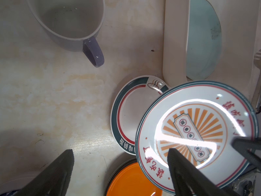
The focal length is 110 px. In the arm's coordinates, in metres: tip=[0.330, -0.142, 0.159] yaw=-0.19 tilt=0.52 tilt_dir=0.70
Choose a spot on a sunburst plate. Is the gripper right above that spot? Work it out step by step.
Sunburst plate: at (196, 132)
Spot straight below the gripper: (94, 114)
Gap right in the picture ~ 0.150 m
Gap up in the picture ~ -0.015 m
Picture right, in the arm's axes = (cos(yaw), sin(yaw)) = (cos(-0.19), sin(-0.19)) = (0.982, -0.189)
Picture up, in the arm's axes = (-sin(yaw), cos(yaw)) = (0.189, 0.982)
Move = gap right * picture right + gap up * picture up = 0.150 * (0.982, -0.189) + (-0.015) * (0.189, 0.982) = (0.144, -0.043) m
Target = tip + move = (0.330, -0.142) + (0.144, -0.043) = (0.474, -0.185) m
Distance to move = sqrt(0.144**2 + (-0.043)**2) = 0.150 m
Lined up (within 0.02 m)? 0.150 >= 0.02, so no
